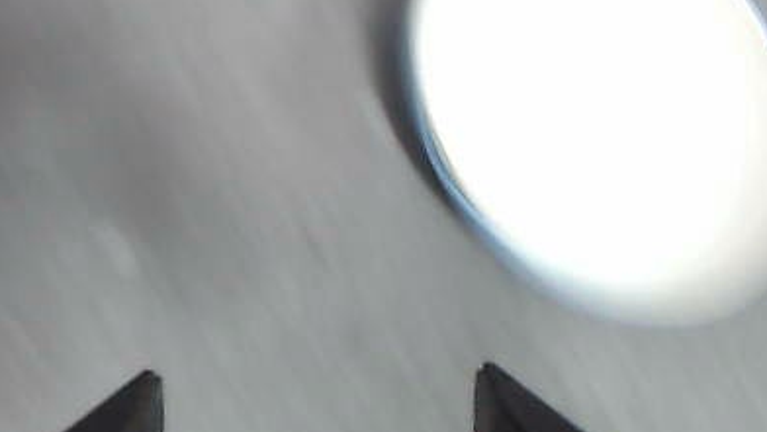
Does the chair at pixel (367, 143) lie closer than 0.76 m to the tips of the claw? I can't spot any chair.
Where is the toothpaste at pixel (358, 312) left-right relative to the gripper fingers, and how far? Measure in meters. I can't spot any toothpaste.
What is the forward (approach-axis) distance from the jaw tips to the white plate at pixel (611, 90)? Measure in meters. 0.315 m forward.
